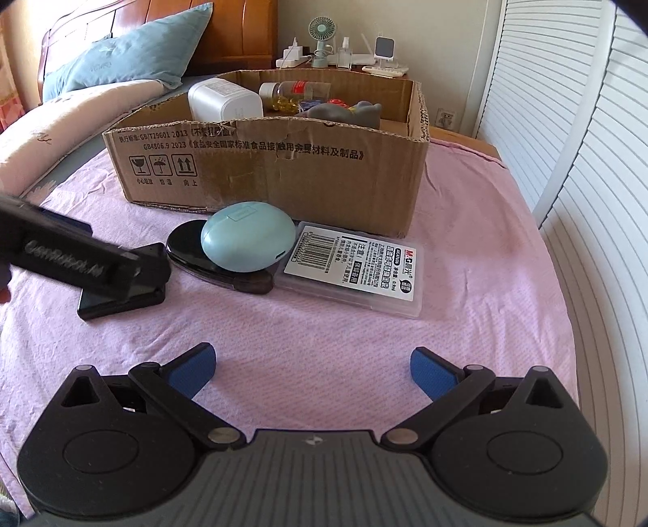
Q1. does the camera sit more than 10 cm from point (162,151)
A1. yes

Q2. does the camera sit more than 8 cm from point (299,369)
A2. yes

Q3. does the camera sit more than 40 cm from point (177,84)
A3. yes

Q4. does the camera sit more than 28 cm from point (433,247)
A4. no

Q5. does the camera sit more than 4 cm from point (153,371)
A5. yes

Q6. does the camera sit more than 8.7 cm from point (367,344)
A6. yes

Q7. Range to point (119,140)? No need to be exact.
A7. 18 cm

